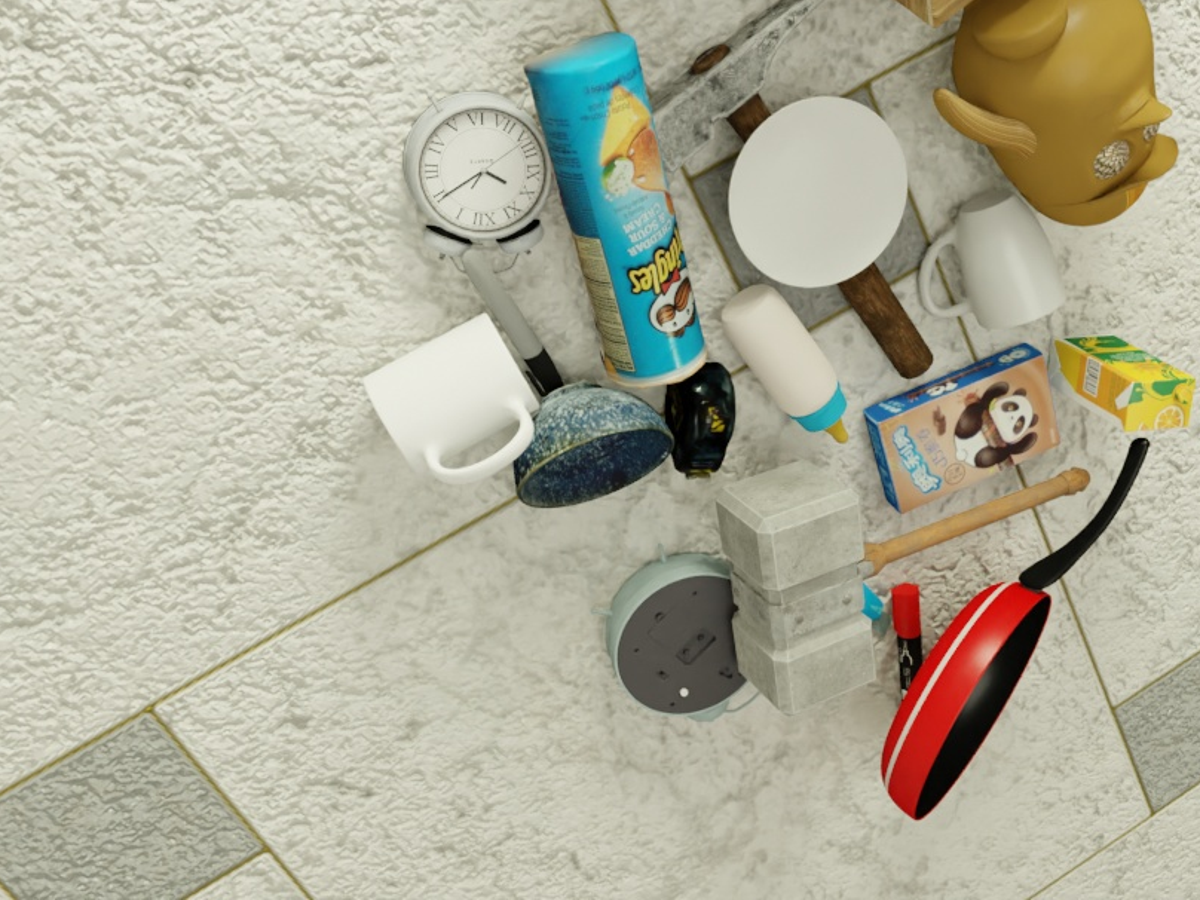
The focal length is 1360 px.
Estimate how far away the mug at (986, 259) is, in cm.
103.7
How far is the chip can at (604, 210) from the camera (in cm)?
89.5
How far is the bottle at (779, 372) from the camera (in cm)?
101.1
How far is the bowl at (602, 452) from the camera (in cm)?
95.3
